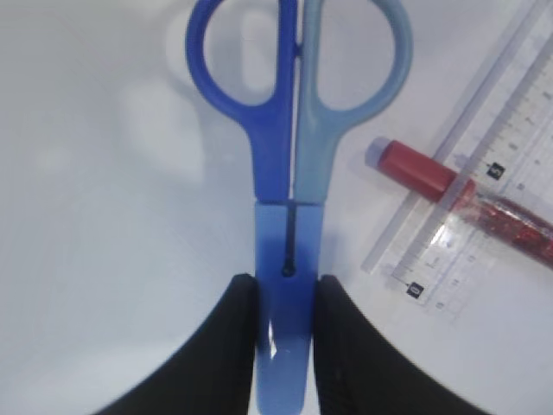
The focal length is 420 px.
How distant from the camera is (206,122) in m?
0.154

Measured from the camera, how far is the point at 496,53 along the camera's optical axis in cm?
15.2

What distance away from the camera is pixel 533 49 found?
152mm

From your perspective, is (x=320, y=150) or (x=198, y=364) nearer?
(x=198, y=364)

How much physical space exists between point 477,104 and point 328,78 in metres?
0.054

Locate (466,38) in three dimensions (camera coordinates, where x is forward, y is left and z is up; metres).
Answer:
(0.151, -0.067, 0.055)

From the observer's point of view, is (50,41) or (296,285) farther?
(50,41)

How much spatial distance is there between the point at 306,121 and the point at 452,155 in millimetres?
82

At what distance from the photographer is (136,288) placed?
161 mm

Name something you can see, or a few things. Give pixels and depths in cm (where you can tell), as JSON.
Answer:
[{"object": "blue scissors", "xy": [292, 130]}, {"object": "red glue stick", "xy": [467, 194], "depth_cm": 15.2}, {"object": "clear ruler", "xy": [485, 181]}]

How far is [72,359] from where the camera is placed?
16.4cm

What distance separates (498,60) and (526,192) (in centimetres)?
4.9

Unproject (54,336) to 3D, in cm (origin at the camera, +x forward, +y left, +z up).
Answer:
(16.3, 8.4, -5.4)

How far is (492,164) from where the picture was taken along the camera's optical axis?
0.511 feet

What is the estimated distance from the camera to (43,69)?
5.95 inches

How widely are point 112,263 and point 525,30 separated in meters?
0.171

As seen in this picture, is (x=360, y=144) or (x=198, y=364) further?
(x=360, y=144)

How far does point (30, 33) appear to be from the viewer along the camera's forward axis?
0.149m
